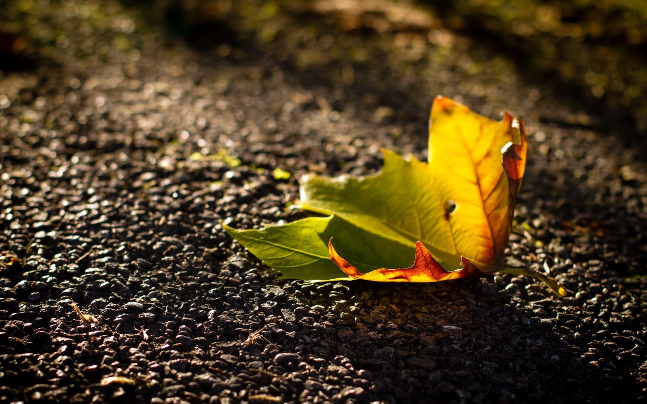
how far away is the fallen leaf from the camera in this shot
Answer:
34.7 cm
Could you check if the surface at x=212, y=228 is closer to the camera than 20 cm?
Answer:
No
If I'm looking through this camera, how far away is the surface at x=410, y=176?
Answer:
35.5 cm
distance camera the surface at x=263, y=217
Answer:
38.7 cm
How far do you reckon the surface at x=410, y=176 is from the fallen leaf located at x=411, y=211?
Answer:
1.7 cm
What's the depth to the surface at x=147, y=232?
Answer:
37.0 cm
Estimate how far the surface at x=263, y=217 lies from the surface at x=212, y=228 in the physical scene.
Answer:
2.6 cm
